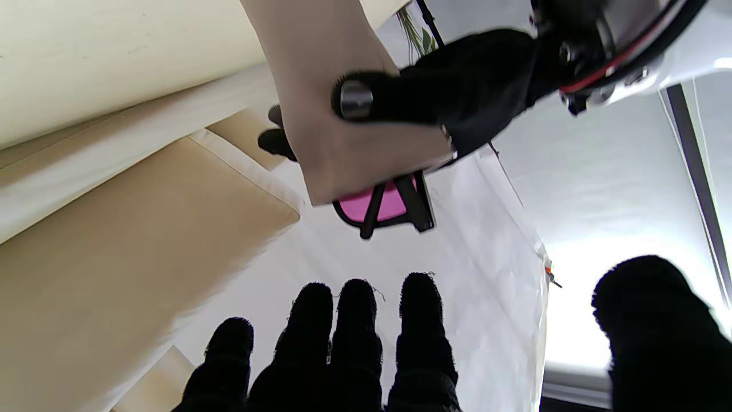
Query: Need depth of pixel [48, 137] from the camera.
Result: Estimated at 36.7 centimeters.
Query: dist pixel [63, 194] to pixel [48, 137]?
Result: Roughly 7.6 centimeters in a straight line.
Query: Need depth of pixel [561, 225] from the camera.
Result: Pixel [561, 225] sits about 121.2 centimeters away.
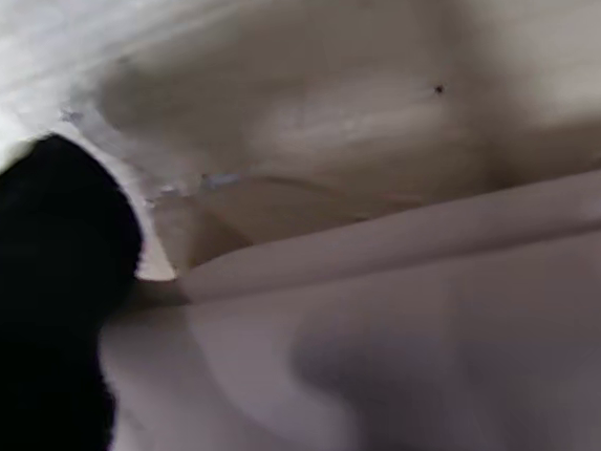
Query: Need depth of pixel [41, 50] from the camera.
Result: Estimated at 9.5 centimeters.
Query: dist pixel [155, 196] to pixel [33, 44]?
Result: Roughly 3.0 centimeters in a straight line.
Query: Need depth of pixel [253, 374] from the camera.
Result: Pixel [253, 374] sits about 9.7 centimeters away.
